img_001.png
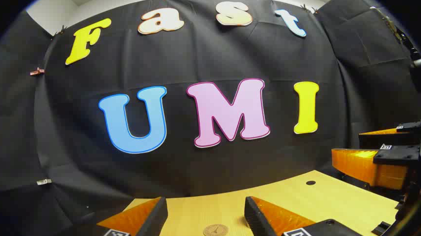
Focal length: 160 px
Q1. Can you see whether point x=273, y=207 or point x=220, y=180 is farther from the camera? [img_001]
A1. point x=220, y=180

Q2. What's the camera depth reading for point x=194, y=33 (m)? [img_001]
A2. 0.689

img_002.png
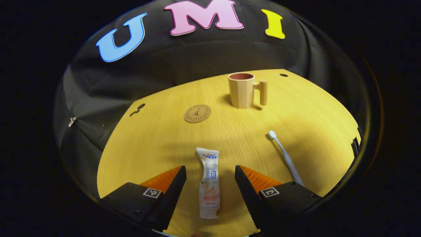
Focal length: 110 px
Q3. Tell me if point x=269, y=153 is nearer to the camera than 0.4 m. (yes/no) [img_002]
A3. yes

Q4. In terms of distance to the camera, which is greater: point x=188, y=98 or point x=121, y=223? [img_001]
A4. point x=188, y=98

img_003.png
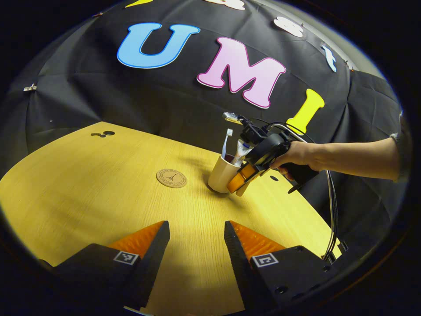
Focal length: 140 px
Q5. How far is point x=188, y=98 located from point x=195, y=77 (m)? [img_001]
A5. 0.117

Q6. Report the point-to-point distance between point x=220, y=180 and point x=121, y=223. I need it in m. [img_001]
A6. 0.685

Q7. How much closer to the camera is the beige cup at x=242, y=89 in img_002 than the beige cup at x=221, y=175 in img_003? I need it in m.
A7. 0.117

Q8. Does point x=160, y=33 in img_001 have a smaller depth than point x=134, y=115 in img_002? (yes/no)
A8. no

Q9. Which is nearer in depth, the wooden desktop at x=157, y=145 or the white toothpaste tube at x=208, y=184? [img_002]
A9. white toothpaste tube

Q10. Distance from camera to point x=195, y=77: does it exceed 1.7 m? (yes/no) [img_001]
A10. no

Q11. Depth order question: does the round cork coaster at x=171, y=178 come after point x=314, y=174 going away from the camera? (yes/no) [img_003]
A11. yes

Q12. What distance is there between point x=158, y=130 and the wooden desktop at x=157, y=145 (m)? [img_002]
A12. 0.063

